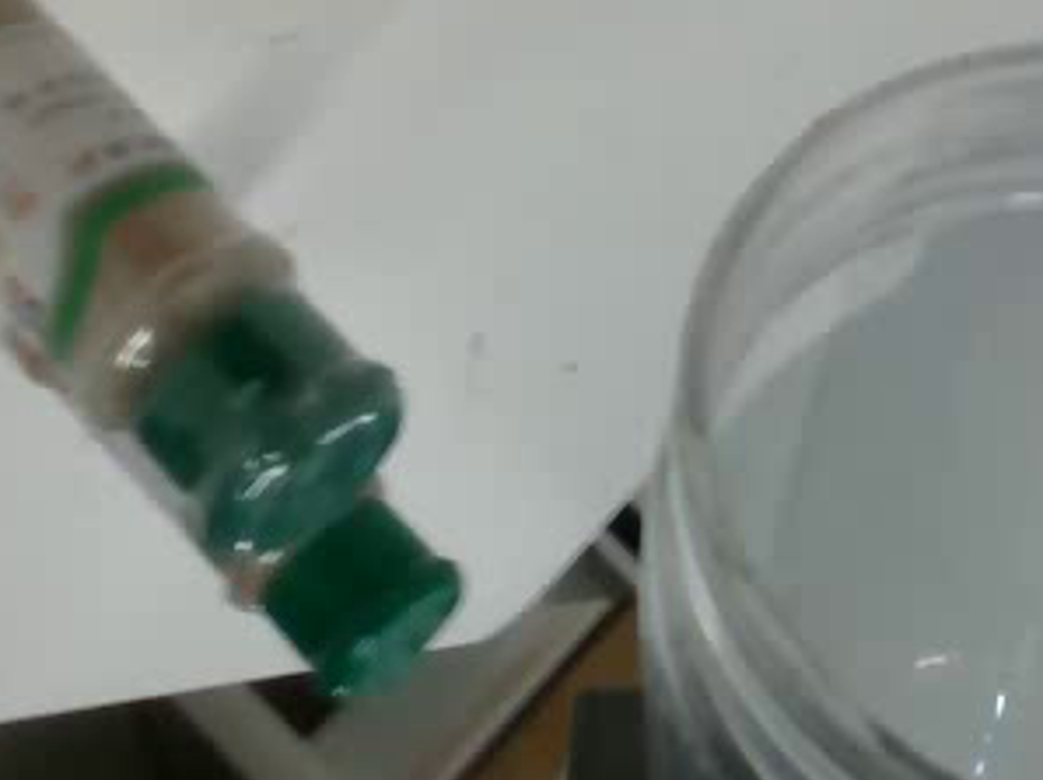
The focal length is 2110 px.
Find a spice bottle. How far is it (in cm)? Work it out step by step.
Position in the image: (138, 299)
Opposite edges: (50, 381), (235, 215)
Size in the image = √((235 - 50)² + (381 - 215)²) = 249 px
Physical size ≈ 3.7 cm
Distance from the camera = focal length · physical size / size in the image = 2110 · 3.7 / 249 = 31.4 cm
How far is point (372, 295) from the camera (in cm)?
53.5
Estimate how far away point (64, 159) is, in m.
0.306
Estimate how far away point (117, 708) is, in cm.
141.6
